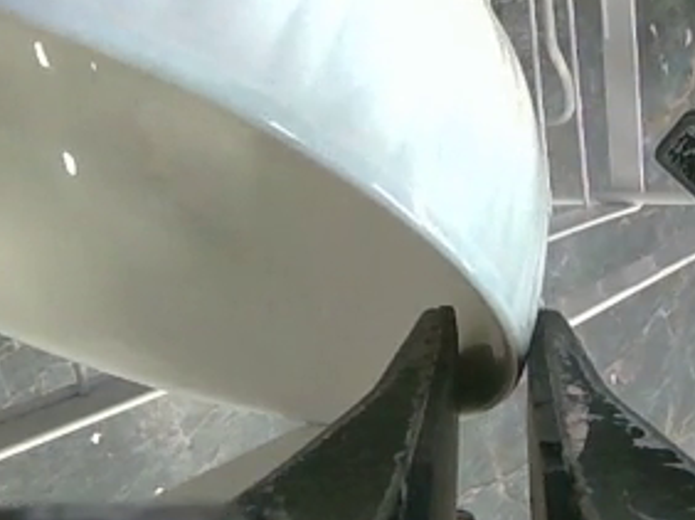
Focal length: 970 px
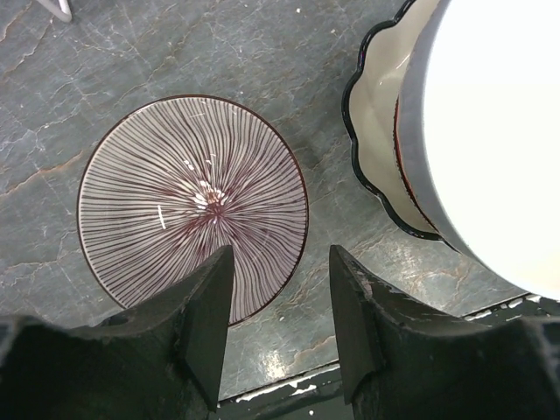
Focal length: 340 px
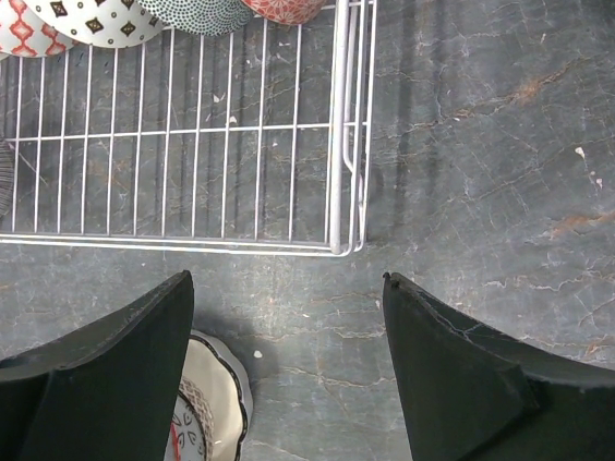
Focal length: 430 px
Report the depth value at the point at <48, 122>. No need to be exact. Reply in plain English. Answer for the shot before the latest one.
Around 223 mm.
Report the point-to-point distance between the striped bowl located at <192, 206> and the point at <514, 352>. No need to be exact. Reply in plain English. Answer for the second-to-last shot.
About 184 mm apart.
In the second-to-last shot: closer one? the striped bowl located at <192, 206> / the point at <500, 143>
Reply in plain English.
That would be the point at <500, 143>.
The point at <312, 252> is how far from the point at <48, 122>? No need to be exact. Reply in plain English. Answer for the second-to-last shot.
About 193 mm.
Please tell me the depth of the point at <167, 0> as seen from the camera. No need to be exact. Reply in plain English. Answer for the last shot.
264 mm.
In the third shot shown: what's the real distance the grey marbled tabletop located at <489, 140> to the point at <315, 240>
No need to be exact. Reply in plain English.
About 150 mm, straight-line.
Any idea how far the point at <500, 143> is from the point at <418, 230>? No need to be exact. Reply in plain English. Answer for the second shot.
Estimated: 75 mm.
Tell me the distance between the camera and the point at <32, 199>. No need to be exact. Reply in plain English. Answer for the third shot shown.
Approximately 425 mm.
